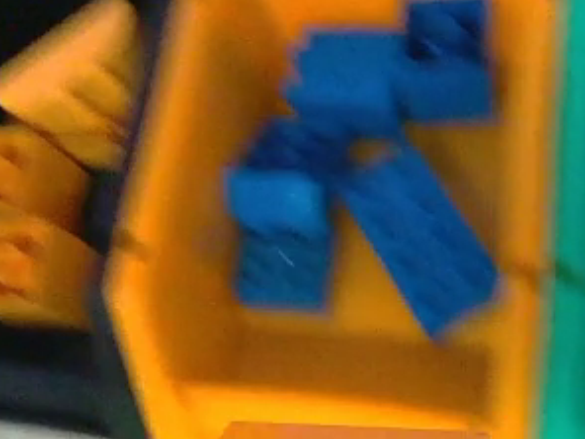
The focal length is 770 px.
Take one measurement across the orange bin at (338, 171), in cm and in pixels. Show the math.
True size ≈ 12.3 cm
Edges: (136, 164), (550, 180)
Size in the image = √((550 - 136)² + (180 - 164)²) = 414 px
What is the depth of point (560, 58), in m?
0.21
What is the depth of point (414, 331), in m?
0.28
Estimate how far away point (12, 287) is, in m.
0.28
